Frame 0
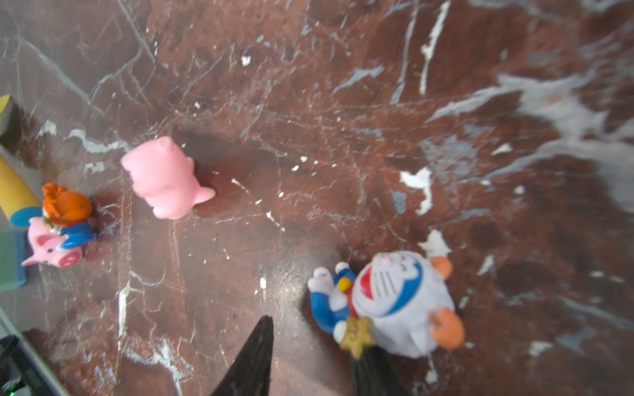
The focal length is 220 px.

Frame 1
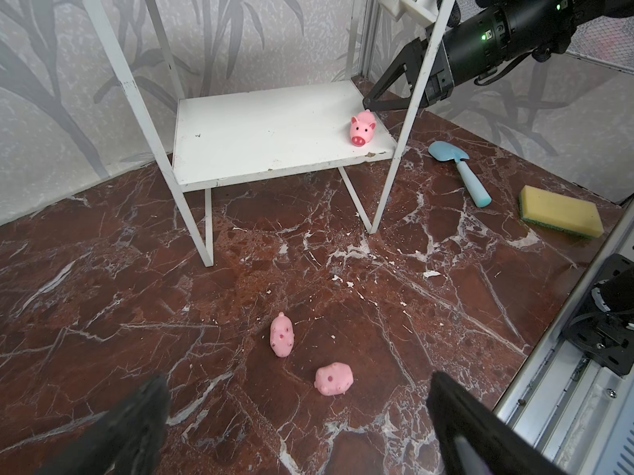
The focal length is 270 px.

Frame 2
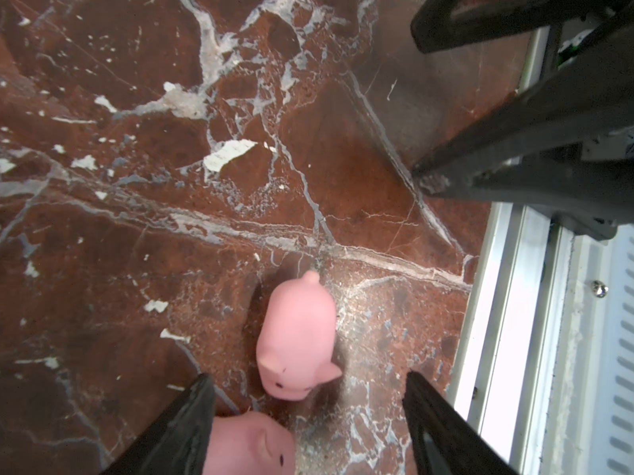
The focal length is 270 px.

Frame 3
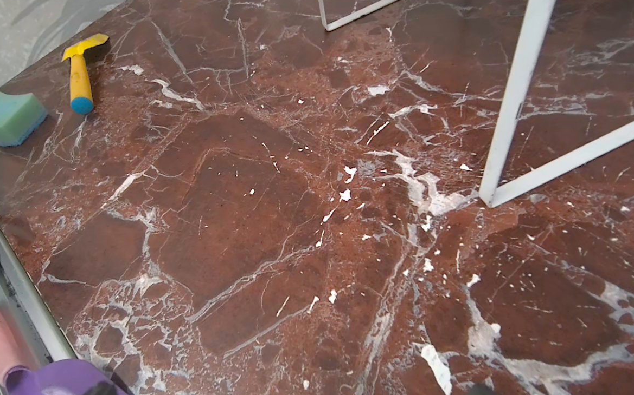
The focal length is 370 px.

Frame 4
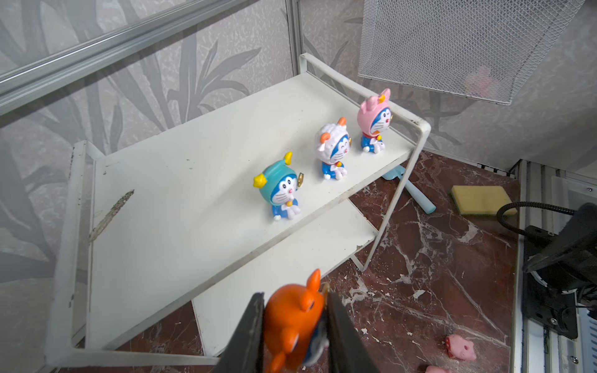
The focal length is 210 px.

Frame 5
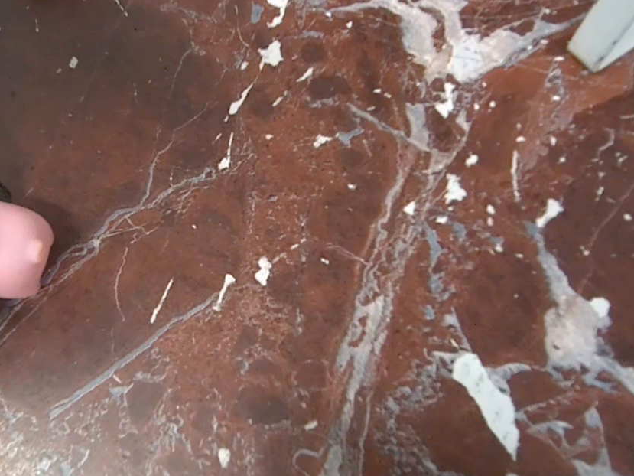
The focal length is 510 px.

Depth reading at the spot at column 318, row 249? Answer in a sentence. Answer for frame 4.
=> The spot at column 318, row 249 lies at roughly 332 millimeters from the camera.
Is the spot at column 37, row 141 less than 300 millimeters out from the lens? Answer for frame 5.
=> Yes.
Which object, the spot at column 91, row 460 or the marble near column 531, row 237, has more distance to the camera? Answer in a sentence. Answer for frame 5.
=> Depth comparison of the spot at column 91, row 460 and the marble near column 531, row 237: the farther is the marble near column 531, row 237.
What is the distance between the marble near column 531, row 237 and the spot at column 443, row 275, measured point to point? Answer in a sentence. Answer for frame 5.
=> The distance separating the marble near column 531, row 237 and the spot at column 443, row 275 is roughly 30 millimeters.
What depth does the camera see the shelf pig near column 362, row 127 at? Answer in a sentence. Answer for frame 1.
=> The estimated depth of the shelf pig near column 362, row 127 from the camera is 351 millimeters.
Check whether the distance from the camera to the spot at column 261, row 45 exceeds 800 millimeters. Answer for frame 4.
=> No.
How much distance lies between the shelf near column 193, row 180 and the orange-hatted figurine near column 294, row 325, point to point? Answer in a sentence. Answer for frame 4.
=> The real-world distance between the shelf near column 193, row 180 and the orange-hatted figurine near column 294, row 325 is approximately 172 millimeters.
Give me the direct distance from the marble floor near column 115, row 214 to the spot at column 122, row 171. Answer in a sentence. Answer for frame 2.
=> The direct distance between the marble floor near column 115, row 214 and the spot at column 122, row 171 works out to 19 millimeters.
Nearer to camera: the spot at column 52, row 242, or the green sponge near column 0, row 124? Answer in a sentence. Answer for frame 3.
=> Of the spot at column 52, row 242 and the green sponge near column 0, row 124, the camera is closer to the spot at column 52, row 242.
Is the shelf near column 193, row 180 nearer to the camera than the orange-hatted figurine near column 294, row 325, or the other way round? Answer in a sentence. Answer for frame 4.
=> Of the shelf near column 193, row 180 and the orange-hatted figurine near column 294, row 325, the one nearer the lens is the orange-hatted figurine.
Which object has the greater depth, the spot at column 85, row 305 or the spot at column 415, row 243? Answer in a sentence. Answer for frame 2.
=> When the spot at column 85, row 305 and the spot at column 415, row 243 are compared by camera distance, the farther is the spot at column 415, row 243.
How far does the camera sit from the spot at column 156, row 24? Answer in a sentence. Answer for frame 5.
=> Relative to the camera, the spot at column 156, row 24 sits at a depth of 206 millimeters.
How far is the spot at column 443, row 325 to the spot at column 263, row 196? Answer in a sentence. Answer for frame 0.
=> The spot at column 443, row 325 and the spot at column 263, row 196 are 90 millimeters apart.
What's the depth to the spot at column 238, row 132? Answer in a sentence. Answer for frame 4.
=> The camera is separated from the spot at column 238, row 132 by 244 millimeters.
